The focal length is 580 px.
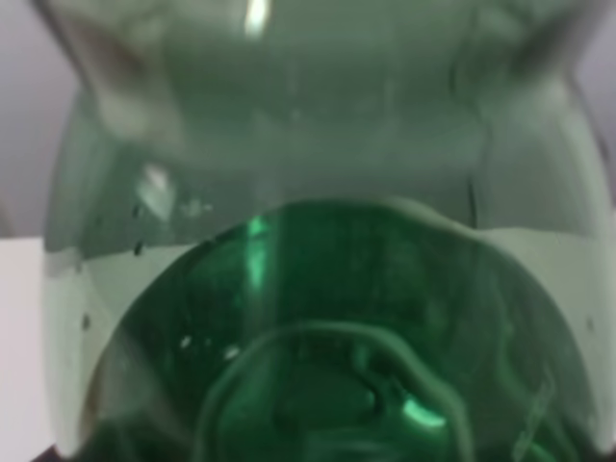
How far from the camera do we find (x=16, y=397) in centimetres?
29.1

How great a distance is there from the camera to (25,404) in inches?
11.31

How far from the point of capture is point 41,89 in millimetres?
412

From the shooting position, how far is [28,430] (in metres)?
0.275

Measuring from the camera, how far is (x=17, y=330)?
0.329 meters

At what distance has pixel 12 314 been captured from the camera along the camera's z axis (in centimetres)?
33.9

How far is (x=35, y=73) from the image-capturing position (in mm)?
405

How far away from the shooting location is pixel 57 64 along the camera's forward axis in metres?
0.401
